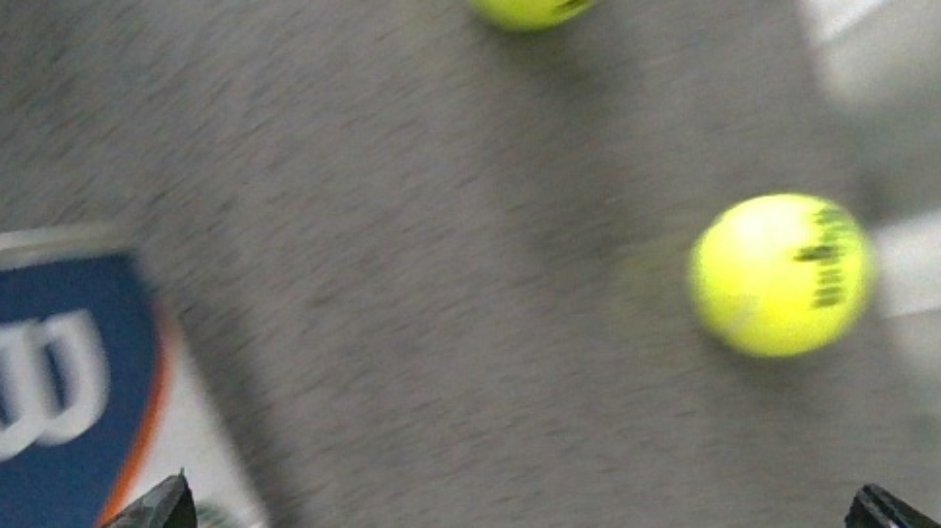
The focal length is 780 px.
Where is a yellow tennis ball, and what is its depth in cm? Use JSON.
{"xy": [782, 266], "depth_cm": 30.9}
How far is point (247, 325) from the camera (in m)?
0.278
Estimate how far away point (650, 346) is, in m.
0.349
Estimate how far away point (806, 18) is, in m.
0.429
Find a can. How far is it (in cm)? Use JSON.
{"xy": [14, 393], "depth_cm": 18.8}
